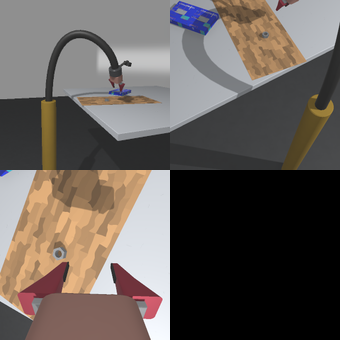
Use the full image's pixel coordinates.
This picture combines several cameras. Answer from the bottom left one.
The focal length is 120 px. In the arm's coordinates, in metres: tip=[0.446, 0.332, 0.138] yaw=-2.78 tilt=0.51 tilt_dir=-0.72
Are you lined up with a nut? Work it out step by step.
Nut: at (56, 253)
Going straight down, the gripper lands at: (101, 255)
Gap right in the image ≈ -0.100 m
Gap up in the image ≈ 0.001 m
Image right, in the arm's axes = (cos(yaw), sin(yaw)) = (cos(-2.78), sin(-2.78)) = (-0.935, -0.354)
Image up, in the arm's axes = (-sin(yaw), cos(yaw)) = (0.354, -0.935)
Move = gap right × image right + gap up × image up = -0.100 × (-0.935, -0.354) + 0.001 × (0.354, -0.935) = (0.094, 0.034) m
Target = tip + move = (0.446, 0.332) + (0.094, 0.034) = (0.540, 0.366) m
Length of the move = √(0.094² + 0.034²) = 0.100 m
Lined up (within 0.02 m)? 0.100 ≥ 0.02, so no
